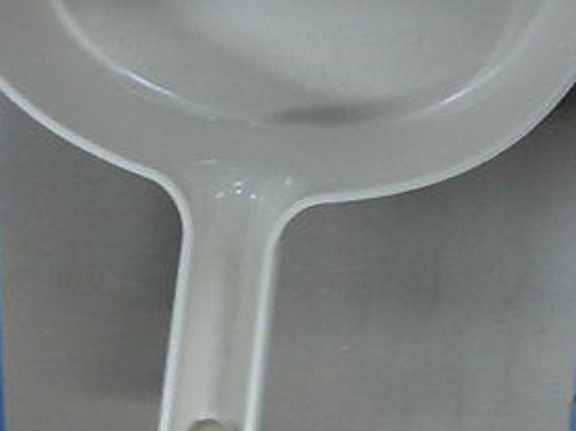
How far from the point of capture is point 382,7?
34.0 cm

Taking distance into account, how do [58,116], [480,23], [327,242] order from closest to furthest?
[58,116]
[480,23]
[327,242]

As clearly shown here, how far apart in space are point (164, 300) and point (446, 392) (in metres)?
0.117

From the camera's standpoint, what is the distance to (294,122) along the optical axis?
0.352m

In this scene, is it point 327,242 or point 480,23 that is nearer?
point 480,23

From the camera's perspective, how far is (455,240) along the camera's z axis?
36.2cm

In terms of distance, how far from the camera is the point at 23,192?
0.376m

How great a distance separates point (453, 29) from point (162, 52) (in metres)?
0.104

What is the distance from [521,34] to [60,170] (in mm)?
177

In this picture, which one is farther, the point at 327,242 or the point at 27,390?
the point at 27,390

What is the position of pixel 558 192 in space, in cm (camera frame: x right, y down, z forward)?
(10.1, -0.9, 35.3)

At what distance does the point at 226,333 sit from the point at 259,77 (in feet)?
0.329

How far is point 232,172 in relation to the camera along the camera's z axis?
1.026ft

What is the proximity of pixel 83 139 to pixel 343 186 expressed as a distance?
3.24 inches

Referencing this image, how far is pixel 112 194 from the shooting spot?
37.3cm

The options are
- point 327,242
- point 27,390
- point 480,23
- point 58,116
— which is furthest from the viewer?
point 27,390

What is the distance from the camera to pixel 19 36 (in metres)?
0.326

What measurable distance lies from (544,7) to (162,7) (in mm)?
134

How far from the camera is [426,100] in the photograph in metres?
0.345

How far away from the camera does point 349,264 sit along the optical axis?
0.369m

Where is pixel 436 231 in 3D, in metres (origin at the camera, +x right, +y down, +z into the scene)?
(0.056, 0.006, 0.362)

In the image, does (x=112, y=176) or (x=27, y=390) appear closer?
(x=112, y=176)

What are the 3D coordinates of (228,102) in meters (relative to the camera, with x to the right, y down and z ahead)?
(-0.021, -0.041, 0.353)
